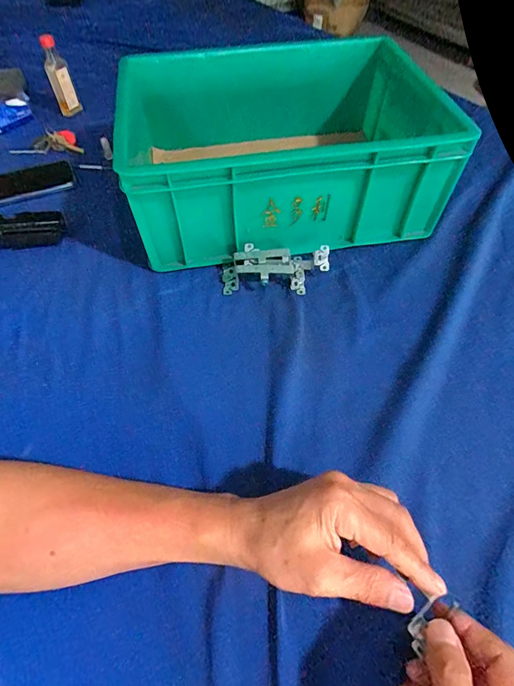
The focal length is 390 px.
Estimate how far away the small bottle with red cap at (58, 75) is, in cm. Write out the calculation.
Edge pixels: (43, 34), (74, 115)
Actual span: about 16.2 cm
Apparent span = sqrt((74 - 43)^2 + (115 - 34)^2) = 87 px
Depth = focal length * actual span / apparent span = 390 * 16.2 / 87 = 72.6 cm
